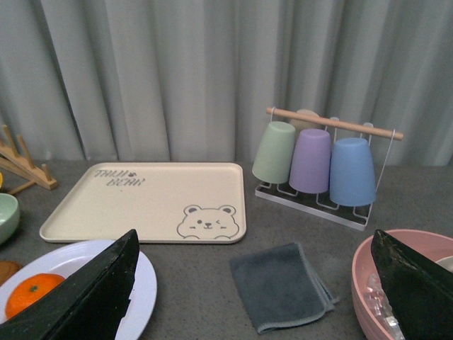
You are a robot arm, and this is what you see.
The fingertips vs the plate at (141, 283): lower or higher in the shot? higher
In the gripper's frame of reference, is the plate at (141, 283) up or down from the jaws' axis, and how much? down: 26.3 cm
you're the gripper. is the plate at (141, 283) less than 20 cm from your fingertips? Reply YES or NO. NO
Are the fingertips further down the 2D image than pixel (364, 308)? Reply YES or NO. NO
